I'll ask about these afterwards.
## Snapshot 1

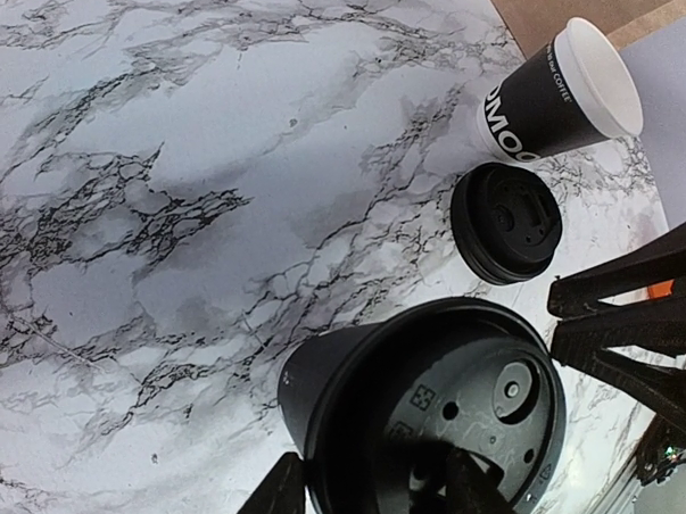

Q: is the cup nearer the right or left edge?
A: right
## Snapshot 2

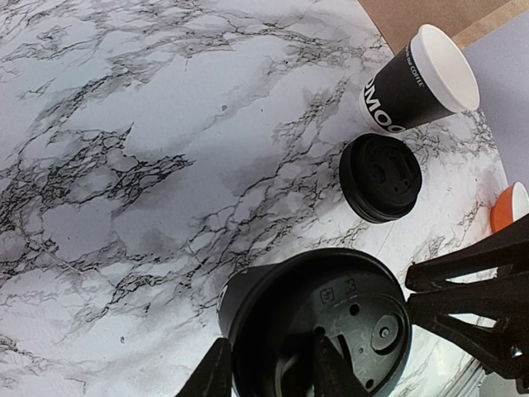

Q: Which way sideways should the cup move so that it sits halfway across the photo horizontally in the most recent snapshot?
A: left
